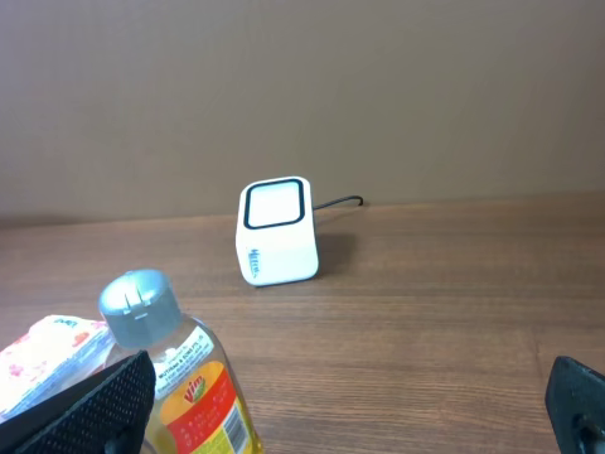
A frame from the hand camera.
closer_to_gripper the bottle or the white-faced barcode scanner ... The bottle.
